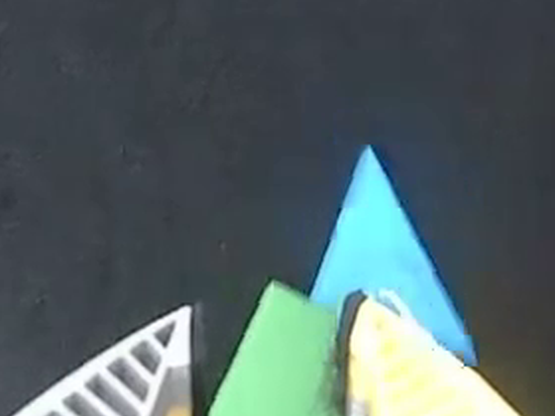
From the point at (x=419, y=361) to the light-blue triangle near (x=377, y=248) it is 61 mm.
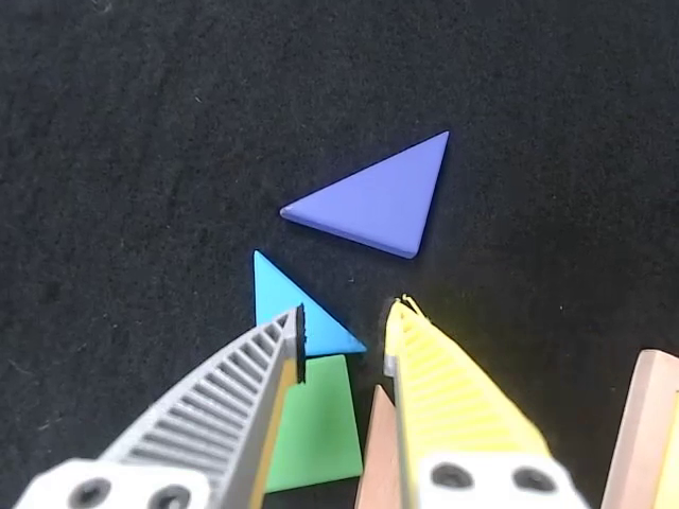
From the blue triangle near (x=377, y=196) to the point at (x=636, y=63) it is 125 mm.
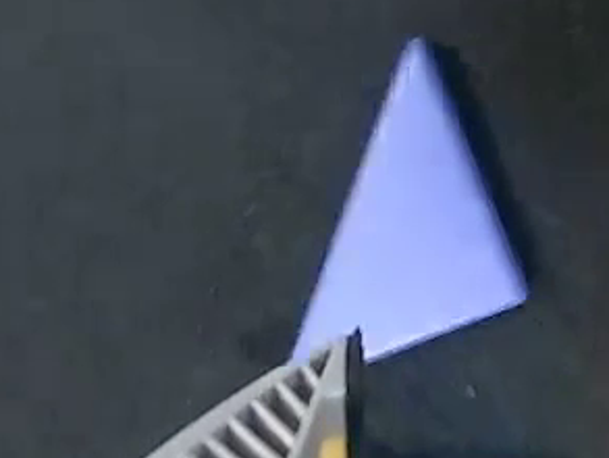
From the purple-blue triangle near (x=422, y=223) to the point at (x=591, y=211) it is 28 mm.
